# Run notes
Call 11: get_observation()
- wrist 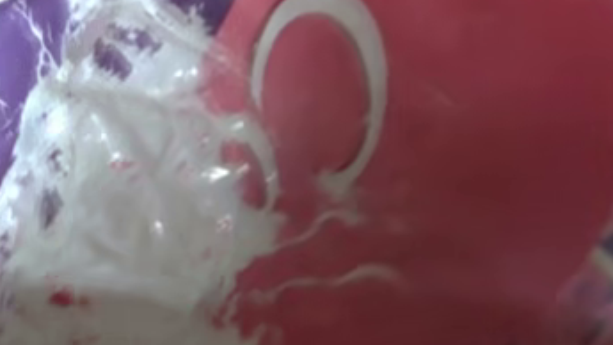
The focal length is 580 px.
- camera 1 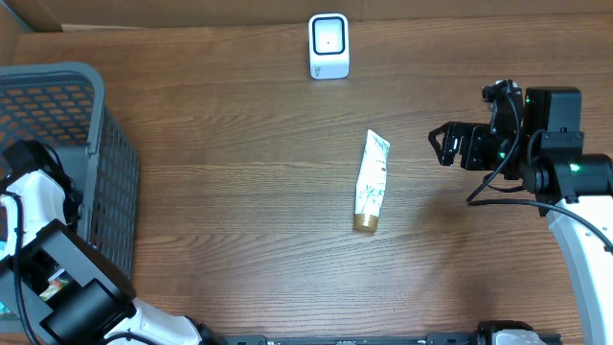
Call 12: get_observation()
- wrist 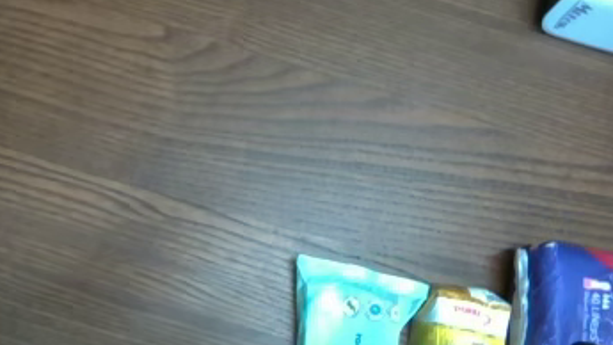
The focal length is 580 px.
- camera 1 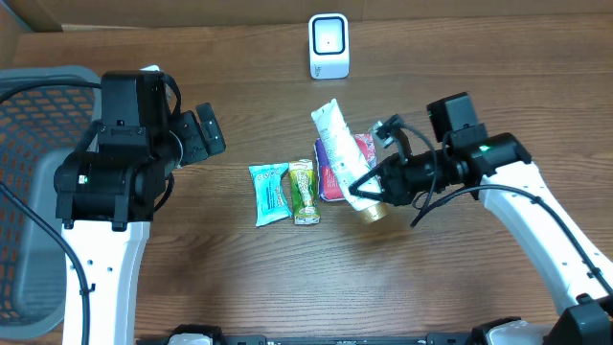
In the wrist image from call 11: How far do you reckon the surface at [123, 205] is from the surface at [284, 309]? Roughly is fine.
Approximately 2 centimetres.
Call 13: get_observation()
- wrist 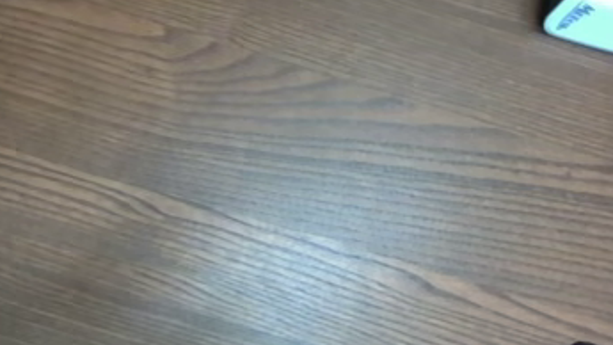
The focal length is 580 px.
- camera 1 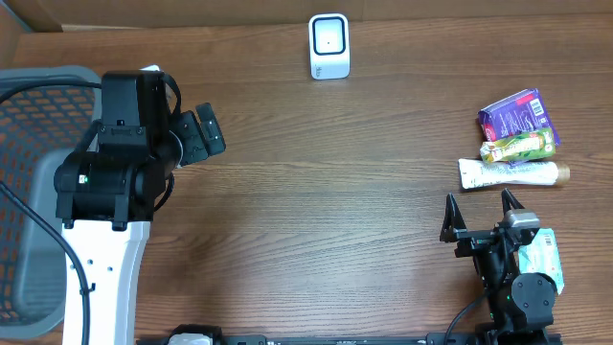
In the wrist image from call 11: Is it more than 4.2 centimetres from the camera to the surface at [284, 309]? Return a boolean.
True
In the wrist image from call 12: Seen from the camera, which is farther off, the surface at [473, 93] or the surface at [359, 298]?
The surface at [473, 93] lies farther out.
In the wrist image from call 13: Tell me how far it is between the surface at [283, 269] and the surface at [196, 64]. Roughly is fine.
They're about 16 centimetres apart.
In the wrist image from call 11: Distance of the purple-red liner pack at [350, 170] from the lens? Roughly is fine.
It's roughly 6 centimetres from the lens.
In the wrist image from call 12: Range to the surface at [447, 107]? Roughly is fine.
45 centimetres or so.
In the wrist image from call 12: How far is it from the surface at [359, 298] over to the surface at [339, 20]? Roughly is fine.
Somewhere around 21 centimetres.
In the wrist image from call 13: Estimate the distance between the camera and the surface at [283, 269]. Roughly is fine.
Somewhere near 40 centimetres.
